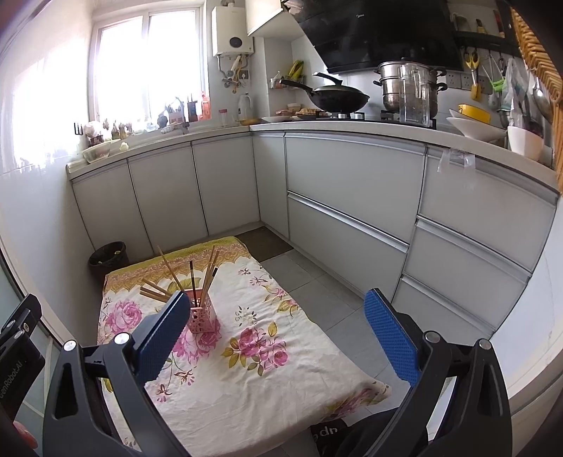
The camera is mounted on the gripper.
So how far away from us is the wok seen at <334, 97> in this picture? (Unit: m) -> The wok seen at <334, 97> sits about 0.878 m away.
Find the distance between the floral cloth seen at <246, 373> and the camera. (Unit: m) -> It's roughly 0.405 m from the lens.
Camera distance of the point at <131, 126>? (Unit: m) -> It's about 1.322 m away.
